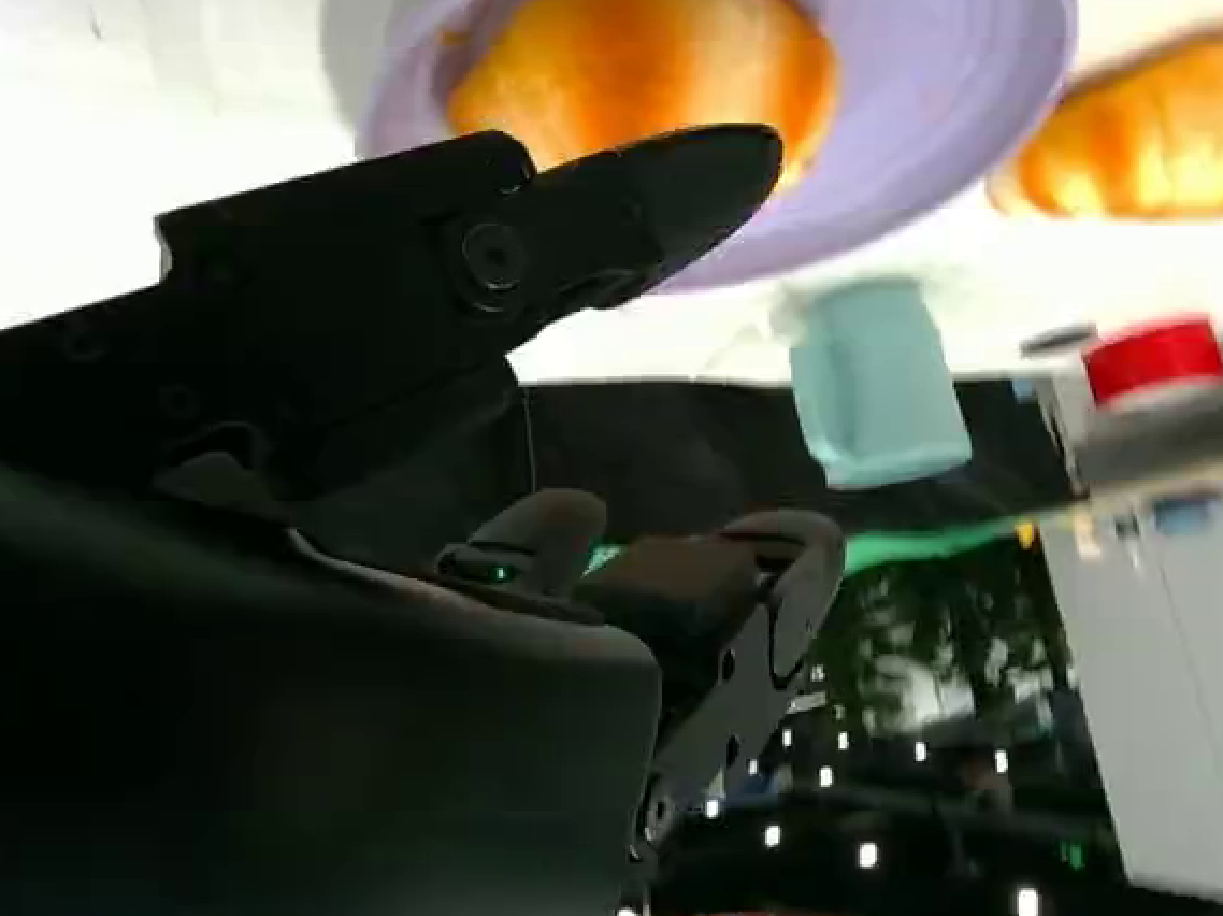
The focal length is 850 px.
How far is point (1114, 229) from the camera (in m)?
0.424
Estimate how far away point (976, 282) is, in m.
0.471
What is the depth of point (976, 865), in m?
4.046
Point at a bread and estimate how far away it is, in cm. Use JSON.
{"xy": [643, 46], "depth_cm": 18.7}
